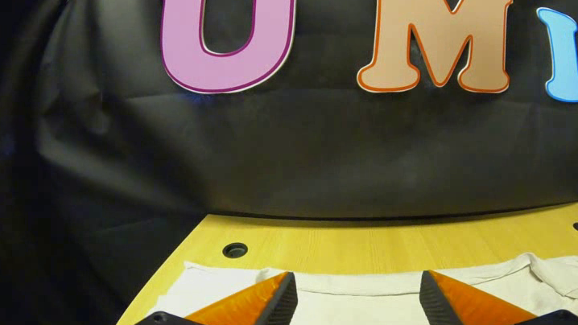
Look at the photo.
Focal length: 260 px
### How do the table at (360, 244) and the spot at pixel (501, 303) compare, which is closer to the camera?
the spot at pixel (501, 303)

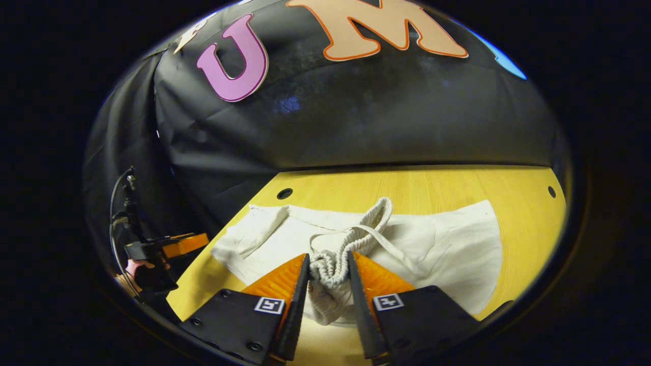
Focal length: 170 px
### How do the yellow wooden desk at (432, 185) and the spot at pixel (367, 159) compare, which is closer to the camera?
the yellow wooden desk at (432, 185)

